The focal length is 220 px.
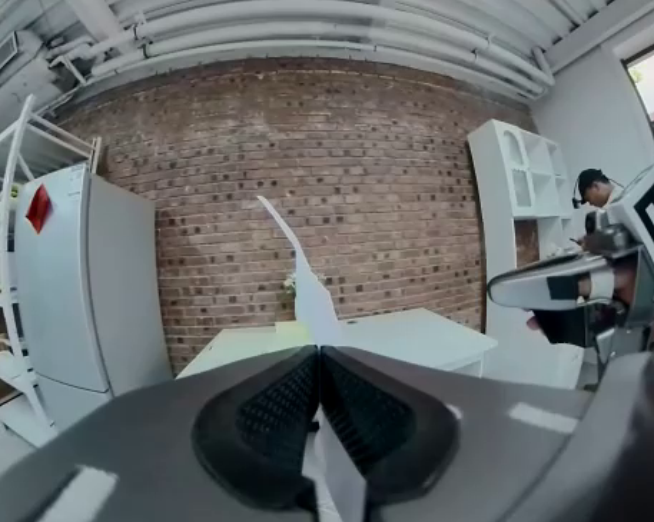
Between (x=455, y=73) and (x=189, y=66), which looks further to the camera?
(x=455, y=73)

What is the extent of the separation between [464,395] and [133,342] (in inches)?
48.09

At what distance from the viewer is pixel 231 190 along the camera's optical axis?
3.718 ft

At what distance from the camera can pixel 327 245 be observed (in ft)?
4.04

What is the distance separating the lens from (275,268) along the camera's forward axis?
3.906ft

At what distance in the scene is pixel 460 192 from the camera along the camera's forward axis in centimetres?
136.8

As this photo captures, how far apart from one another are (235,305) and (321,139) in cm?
111.7

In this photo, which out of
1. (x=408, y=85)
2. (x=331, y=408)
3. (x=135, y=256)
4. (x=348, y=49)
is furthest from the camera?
(x=408, y=85)

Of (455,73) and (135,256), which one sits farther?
(455,73)

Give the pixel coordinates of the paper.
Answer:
(306, 271)

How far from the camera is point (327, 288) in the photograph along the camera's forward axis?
4.067 ft

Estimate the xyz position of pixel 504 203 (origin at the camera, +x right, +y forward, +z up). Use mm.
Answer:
(1145, 1131, 348)

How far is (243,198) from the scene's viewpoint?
1.15m

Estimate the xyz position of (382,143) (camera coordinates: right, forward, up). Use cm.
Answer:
(36.9, 126.5, 76.4)

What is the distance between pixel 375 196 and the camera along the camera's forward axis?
1267mm

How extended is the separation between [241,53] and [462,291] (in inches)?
91.47

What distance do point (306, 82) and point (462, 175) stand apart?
1.30 m

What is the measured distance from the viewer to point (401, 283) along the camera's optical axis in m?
1.31
